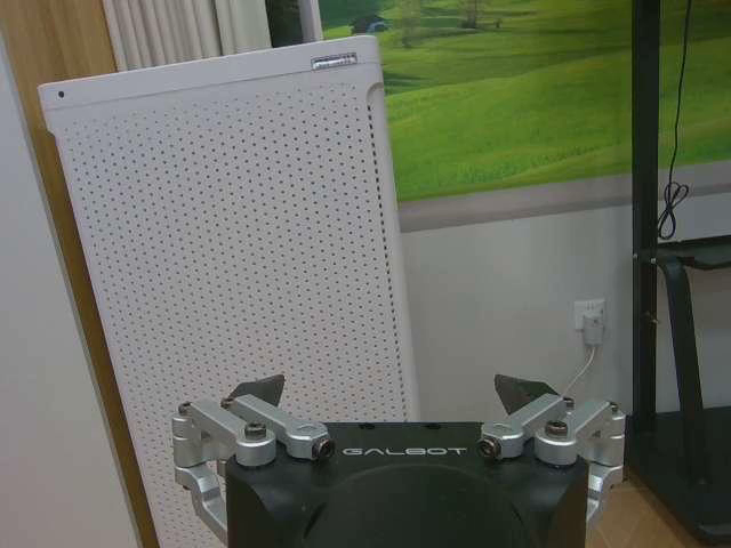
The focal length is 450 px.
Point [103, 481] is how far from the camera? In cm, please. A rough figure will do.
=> 90 cm
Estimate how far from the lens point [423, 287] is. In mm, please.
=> 1290 mm
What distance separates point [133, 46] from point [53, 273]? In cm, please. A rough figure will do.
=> 58 cm
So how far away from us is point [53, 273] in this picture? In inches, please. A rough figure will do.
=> 32 in
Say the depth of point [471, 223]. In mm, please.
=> 1244 mm
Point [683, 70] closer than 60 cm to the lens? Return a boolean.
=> false
